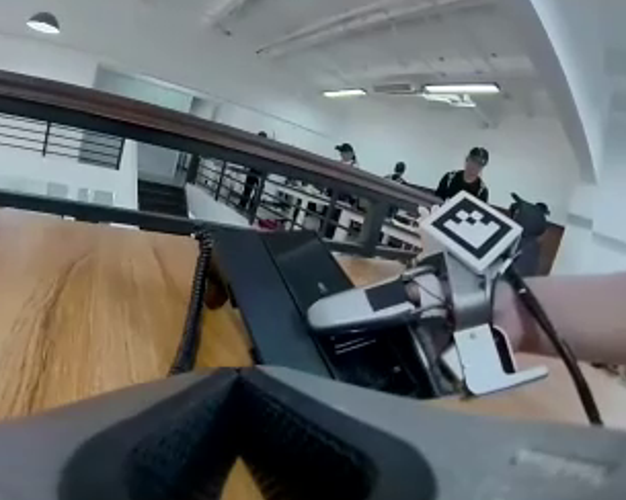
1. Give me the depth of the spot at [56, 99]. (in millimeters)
Around 384 mm
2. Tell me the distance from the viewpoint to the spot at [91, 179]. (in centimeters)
Around 403.9 cm
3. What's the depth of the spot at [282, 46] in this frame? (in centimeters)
Around 465.6 cm
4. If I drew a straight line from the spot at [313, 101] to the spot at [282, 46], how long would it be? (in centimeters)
Around 126.7 cm
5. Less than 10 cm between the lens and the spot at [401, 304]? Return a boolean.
False
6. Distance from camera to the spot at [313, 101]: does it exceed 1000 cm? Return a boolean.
False
